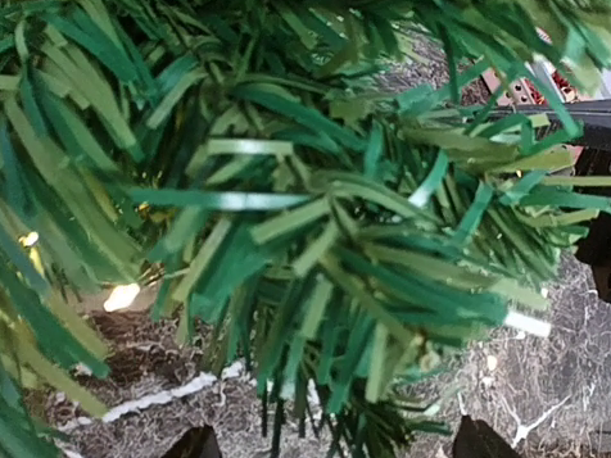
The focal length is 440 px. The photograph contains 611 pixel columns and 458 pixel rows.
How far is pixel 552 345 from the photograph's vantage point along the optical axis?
1.261 ft

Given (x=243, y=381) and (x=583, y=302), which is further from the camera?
(x=583, y=302)

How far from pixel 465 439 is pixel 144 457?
0.167 m

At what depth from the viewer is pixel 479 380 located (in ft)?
1.033

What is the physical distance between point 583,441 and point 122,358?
0.448 meters

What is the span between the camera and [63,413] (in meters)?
0.173

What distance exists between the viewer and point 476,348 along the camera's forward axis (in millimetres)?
326

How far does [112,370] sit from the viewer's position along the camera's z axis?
0.193m

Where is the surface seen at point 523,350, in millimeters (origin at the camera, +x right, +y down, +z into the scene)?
(196, 112, 356)

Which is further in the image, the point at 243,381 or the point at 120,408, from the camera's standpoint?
the point at 243,381

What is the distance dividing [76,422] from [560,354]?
42.6 centimetres

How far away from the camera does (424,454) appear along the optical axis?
26.5cm

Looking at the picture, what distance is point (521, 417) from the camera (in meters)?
0.327

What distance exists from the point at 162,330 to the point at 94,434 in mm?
64

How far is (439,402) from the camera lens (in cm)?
28.7

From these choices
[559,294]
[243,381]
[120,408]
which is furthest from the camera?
[559,294]

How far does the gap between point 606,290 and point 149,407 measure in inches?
8.33

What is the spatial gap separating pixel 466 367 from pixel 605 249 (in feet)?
0.617

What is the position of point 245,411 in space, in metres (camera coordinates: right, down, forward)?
(-0.032, 0.097, 0.220)

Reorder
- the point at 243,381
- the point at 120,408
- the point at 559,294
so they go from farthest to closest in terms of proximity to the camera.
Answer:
the point at 559,294 > the point at 243,381 > the point at 120,408

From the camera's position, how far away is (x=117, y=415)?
0.611 ft

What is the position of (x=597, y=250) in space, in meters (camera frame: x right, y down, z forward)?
(0.120, 0.010, 0.154)
